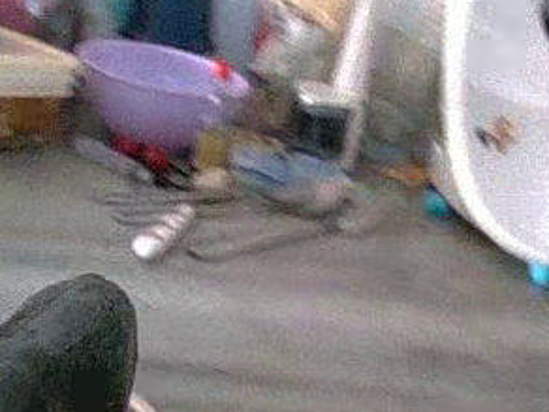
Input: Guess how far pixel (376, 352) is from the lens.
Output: about 37 cm
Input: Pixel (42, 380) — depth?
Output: about 7 cm
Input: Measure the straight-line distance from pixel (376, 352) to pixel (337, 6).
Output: about 42 cm
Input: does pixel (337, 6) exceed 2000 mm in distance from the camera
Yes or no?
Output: no
